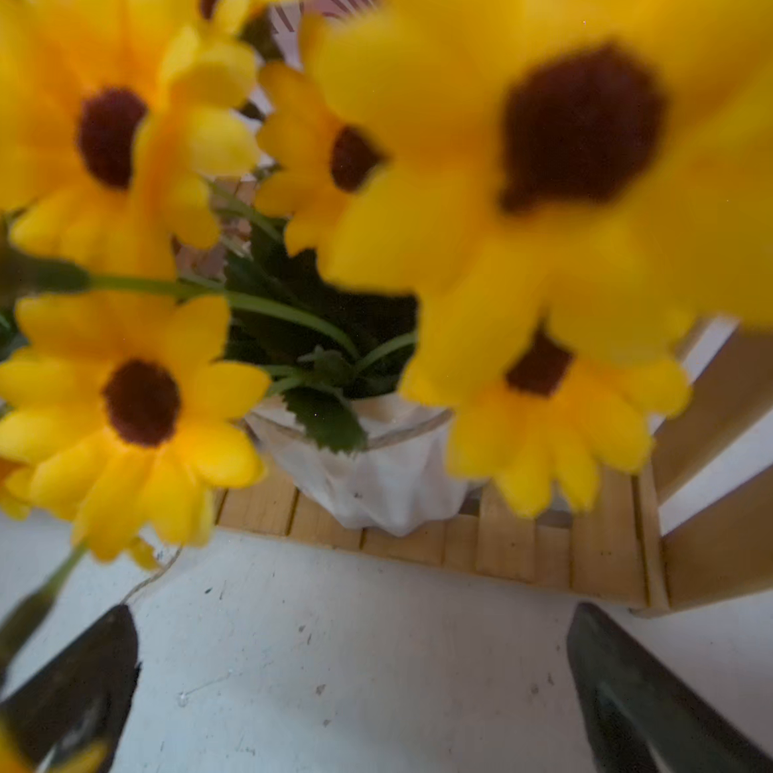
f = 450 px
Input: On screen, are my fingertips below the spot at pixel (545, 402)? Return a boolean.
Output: True
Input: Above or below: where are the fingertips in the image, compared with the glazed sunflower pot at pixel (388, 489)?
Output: Below
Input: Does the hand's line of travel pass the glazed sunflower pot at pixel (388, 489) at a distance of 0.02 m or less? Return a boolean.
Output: True
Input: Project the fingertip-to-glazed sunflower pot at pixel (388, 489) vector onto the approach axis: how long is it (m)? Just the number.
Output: 0.036
